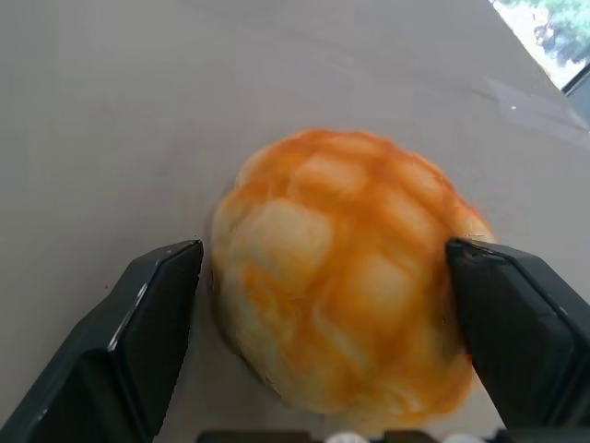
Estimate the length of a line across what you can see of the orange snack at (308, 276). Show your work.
Real span ≈ 6.0 cm
Edges: (210, 263), (448, 295)
Apparent span = √((448 - 210)² + (295 - 263)²) = 240 px
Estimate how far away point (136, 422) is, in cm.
6.6
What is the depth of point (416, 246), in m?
0.084
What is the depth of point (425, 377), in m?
0.079
